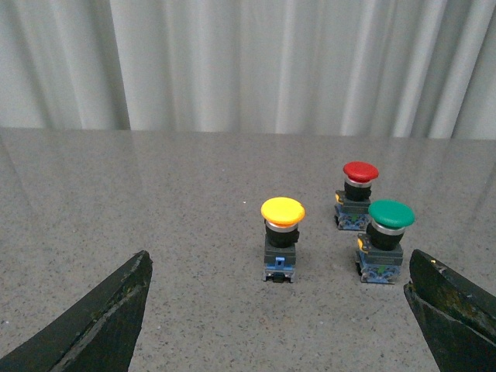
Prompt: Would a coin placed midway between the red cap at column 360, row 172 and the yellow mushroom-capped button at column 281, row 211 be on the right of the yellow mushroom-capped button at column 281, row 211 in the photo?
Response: Yes

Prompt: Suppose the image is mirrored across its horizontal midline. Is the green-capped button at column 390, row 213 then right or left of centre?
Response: Right

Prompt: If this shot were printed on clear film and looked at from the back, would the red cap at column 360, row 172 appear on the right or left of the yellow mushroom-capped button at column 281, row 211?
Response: Left

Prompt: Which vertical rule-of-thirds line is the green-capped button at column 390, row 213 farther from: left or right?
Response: Left

